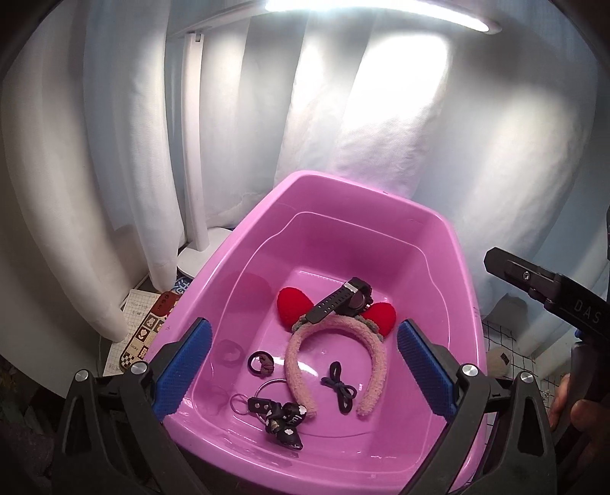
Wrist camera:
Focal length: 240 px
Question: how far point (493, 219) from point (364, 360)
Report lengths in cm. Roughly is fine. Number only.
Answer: 29

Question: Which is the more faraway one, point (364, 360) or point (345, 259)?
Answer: point (345, 259)

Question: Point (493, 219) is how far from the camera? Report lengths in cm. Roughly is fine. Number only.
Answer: 26

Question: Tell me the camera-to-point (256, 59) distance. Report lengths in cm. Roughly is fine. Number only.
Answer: 28

